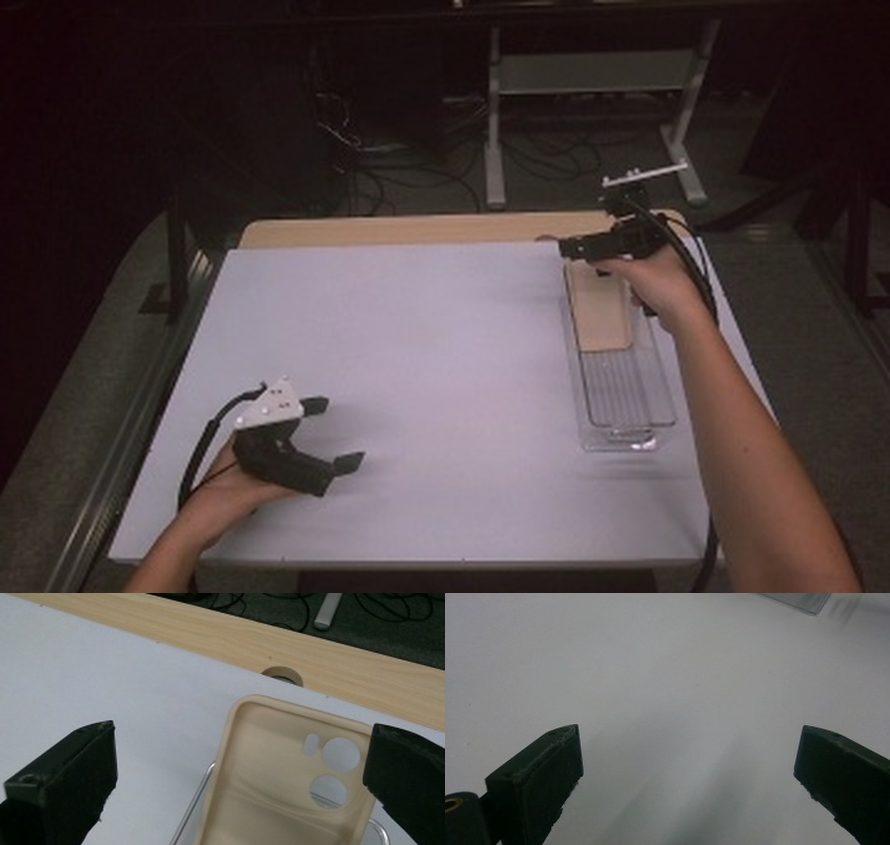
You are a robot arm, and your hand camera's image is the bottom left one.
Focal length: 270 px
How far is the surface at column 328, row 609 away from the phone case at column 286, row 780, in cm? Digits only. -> 129.1
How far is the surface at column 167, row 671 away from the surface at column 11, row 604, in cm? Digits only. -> 28.5
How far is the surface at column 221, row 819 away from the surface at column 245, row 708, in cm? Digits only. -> 6.8
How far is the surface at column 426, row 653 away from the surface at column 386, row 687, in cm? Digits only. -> 115.3
